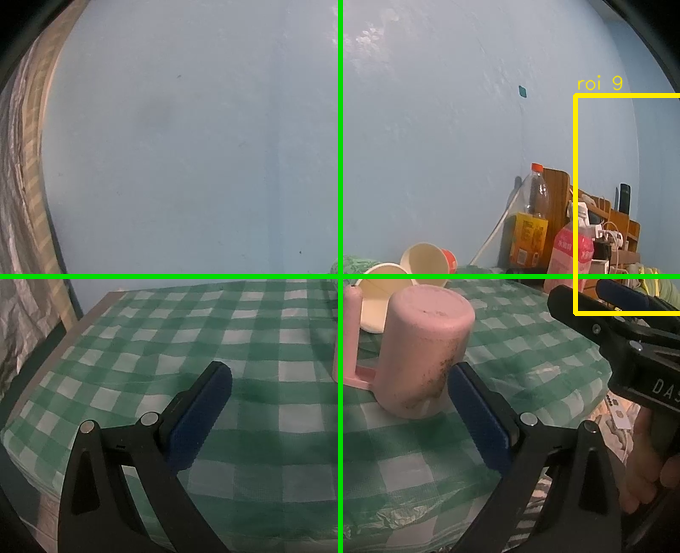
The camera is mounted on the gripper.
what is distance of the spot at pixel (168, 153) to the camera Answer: 32.5 cm or so.
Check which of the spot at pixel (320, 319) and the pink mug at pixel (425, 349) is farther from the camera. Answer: That would be the spot at pixel (320, 319).
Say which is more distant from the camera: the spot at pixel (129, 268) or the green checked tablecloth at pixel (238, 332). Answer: The spot at pixel (129, 268), by depth.
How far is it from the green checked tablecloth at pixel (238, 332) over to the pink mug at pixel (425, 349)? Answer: Best guess: 22.3 cm.
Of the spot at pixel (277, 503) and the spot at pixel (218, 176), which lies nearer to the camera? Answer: Should be the spot at pixel (277, 503).
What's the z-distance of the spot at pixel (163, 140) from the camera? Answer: 31.3 cm, roughly.
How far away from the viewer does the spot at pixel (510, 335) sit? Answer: About 29.5 cm.
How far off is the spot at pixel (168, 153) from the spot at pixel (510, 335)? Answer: Just about 59.3 cm.
